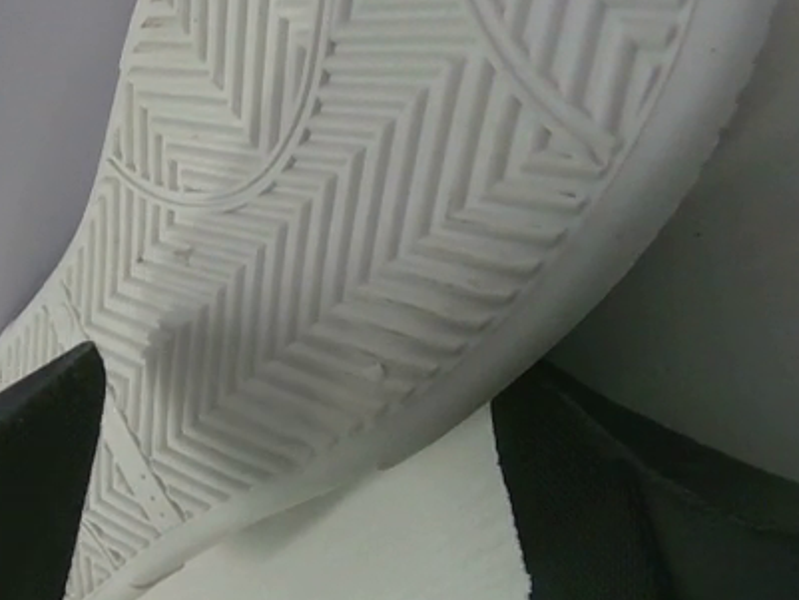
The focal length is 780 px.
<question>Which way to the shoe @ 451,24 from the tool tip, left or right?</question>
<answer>right</answer>
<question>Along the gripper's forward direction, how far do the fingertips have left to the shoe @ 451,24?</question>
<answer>roughly 1.0 cm</answer>
